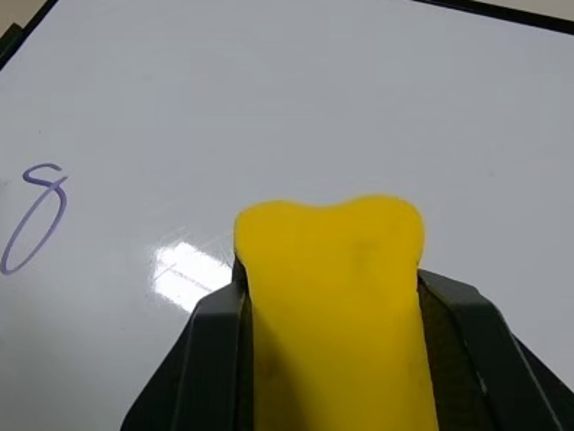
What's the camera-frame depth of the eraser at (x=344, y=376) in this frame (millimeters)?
86 mm

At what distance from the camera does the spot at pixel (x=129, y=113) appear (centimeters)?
20.1 cm

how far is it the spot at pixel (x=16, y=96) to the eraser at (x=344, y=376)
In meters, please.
0.181 m

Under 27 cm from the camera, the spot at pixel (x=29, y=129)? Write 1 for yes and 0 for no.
1

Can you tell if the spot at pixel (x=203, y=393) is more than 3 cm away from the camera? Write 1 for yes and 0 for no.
1

